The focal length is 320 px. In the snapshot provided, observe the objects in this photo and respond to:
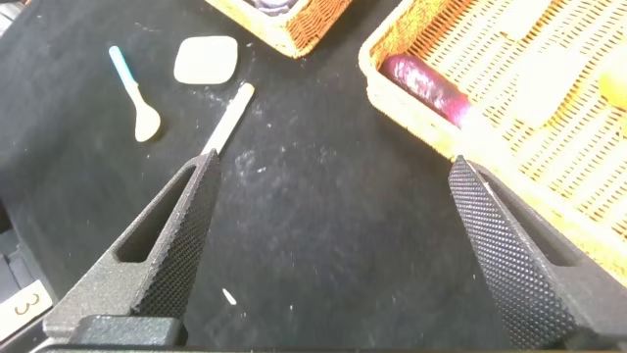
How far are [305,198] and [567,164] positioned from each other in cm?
25.5

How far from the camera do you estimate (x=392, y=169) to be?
1.115 ft

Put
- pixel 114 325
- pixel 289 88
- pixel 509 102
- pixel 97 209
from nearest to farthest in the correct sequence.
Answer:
pixel 114 325 → pixel 509 102 → pixel 289 88 → pixel 97 209

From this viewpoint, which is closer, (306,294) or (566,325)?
(566,325)

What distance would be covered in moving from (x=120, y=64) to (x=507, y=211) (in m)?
0.551

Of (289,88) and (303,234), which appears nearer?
(303,234)

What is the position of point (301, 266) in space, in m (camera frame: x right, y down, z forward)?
(-0.011, 0.093, 0.344)

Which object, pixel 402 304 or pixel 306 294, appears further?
pixel 306 294

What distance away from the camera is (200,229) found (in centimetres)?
10.6

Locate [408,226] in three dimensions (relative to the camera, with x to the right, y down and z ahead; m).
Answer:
(0.098, 0.047, 0.322)

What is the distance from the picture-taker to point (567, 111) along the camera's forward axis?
29.8cm

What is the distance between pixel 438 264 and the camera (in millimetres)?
305

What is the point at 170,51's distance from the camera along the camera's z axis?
47.4 cm

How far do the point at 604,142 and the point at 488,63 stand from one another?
127 mm

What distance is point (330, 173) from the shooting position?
0.359 metres

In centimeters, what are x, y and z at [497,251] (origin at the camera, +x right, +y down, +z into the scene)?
(5.6, 2.2, 9.6)

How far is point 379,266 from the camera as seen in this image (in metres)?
0.321

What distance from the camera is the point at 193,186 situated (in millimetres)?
104

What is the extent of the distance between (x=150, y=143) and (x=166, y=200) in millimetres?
394

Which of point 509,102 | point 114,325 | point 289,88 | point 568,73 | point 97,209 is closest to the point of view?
point 114,325

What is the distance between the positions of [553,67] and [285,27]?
26.2cm

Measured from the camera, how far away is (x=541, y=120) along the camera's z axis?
282mm

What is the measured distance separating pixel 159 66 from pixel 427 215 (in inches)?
16.93
